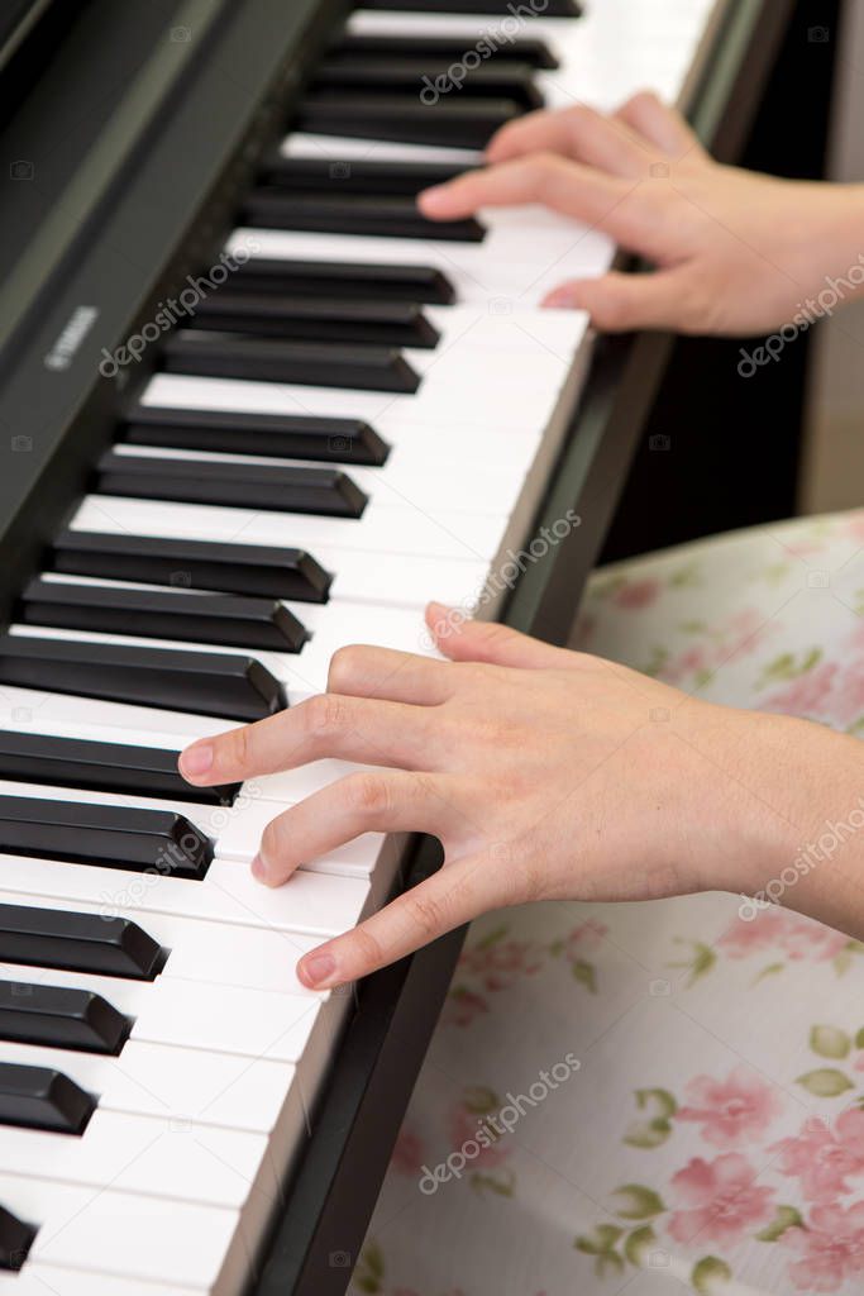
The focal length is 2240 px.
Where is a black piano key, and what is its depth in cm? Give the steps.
Location: (163, 614)
Endpoints: (20, 599), (306, 630)
Size in the image = sqrt((306 - 20)^2 + (630 - 599)^2) = 288 px
True size: about 8.6 cm
Distance from the camera = focal length * true size / size in the image = 2240 * 8.6 / 288 = 66.9 cm
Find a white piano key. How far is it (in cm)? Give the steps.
Location: (300, 527)
Endpoints: (74, 519), (497, 538)
Size in the image = sqrt((497 - 74)^2 + (538 - 519)^2) = 423 px
True size: about 13.2 cm
Distance from the camera = focal length * true size / size in the image = 2240 * 13.2 / 423 = 69.9 cm
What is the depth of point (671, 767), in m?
0.624
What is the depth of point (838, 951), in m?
0.669
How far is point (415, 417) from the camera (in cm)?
73.0
